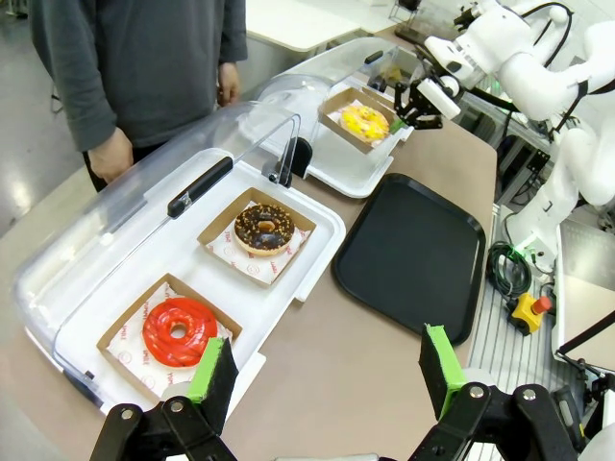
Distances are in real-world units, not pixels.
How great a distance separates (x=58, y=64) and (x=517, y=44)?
0.750 meters

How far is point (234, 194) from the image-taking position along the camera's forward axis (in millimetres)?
585

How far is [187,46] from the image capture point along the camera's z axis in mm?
555

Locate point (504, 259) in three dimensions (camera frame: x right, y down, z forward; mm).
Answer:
(544, 67, 858)

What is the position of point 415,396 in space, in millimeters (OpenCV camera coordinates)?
(157, 232, 451)

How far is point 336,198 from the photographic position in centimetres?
65.3

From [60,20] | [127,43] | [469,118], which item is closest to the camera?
[60,20]

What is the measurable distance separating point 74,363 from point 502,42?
0.805 m

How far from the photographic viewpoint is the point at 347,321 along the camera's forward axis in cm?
50.0

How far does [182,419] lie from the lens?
9.4 centimetres

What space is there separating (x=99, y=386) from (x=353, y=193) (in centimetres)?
51.9

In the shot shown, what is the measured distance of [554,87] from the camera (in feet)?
1.472

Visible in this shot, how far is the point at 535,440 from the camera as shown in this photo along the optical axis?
0.073m

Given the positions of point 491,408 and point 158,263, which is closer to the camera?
point 491,408

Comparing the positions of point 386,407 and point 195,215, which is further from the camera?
point 195,215

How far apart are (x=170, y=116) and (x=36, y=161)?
1.452 m

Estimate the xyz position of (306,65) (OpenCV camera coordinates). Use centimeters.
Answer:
(-0.3, -36.6, 69.1)

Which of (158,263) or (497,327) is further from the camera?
(497,327)

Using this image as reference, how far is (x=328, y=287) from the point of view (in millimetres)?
528

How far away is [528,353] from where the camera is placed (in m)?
0.706

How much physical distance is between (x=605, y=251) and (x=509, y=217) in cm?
46.3

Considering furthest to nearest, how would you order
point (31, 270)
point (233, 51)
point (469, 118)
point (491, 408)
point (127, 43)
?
point (469, 118) > point (233, 51) > point (127, 43) > point (31, 270) > point (491, 408)

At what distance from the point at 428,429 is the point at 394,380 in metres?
0.091
